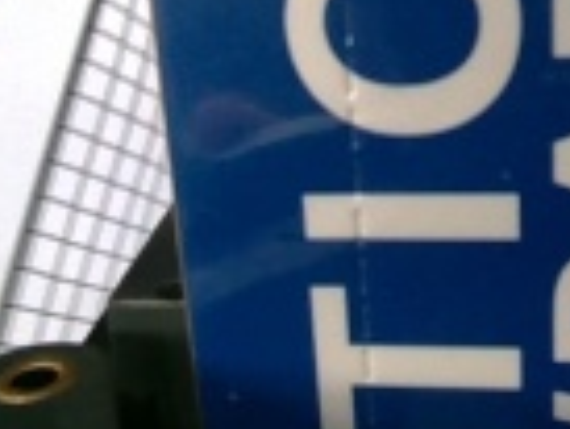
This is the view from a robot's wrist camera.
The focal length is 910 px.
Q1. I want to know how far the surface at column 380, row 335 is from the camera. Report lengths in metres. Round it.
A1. Estimated at 0.06 metres.

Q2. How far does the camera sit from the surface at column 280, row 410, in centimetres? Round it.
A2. Looks like 7 centimetres.

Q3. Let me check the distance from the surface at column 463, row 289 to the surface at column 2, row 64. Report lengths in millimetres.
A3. About 492 millimetres apart.

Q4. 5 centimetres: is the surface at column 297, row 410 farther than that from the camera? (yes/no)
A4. Yes

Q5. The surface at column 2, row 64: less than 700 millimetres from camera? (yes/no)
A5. Yes

